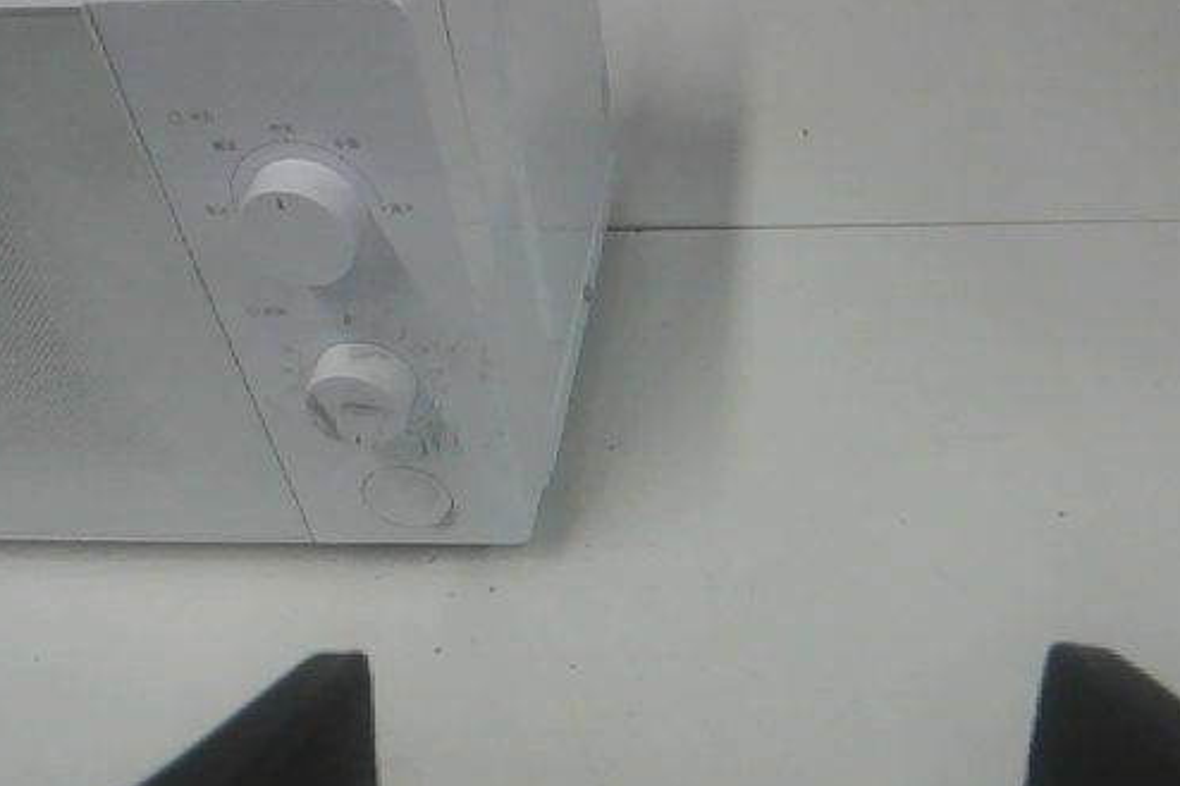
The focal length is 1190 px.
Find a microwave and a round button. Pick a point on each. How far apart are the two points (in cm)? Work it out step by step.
Microwave: pixel (273, 149), depth: about 36.8 cm
Round button: pixel (304, 218), depth: about 36.4 cm
Difference across the image: about 2.4 cm
Depth difference = 36.8 - 36.4 = 0.4 cm
Straight-line distance = sqrt(difference across the image^2 + depth difference^2) = sqrt(2.4^2 + 0.4^2) = 2.4 cm
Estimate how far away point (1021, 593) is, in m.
0.481
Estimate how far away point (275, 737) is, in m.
0.095
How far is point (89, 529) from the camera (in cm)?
50.6
